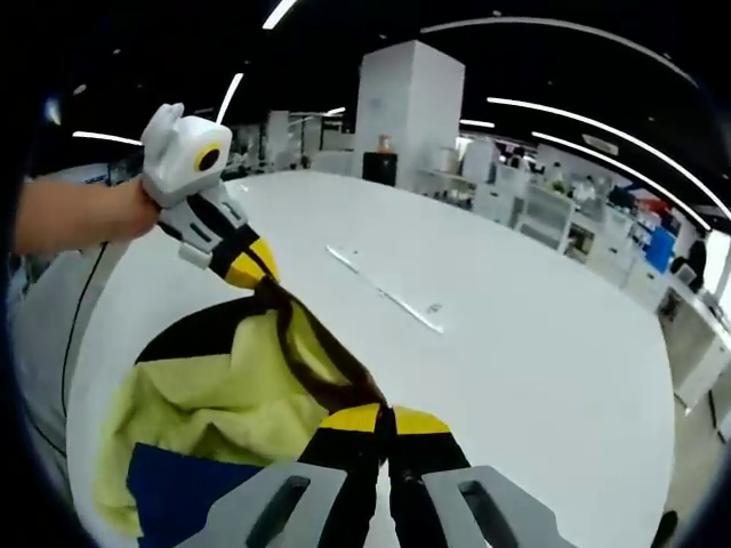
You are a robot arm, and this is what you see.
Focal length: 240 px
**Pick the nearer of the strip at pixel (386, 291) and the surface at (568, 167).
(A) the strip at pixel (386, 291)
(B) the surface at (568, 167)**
A

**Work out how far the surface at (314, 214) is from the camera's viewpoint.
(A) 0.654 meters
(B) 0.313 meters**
A

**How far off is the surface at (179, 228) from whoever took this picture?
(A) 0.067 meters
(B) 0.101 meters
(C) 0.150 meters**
C

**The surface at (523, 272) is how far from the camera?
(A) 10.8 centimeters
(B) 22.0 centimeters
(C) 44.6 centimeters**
C

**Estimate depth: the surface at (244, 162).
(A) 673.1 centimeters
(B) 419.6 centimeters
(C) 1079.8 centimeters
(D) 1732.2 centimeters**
B

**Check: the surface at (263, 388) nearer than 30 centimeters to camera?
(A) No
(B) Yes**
B

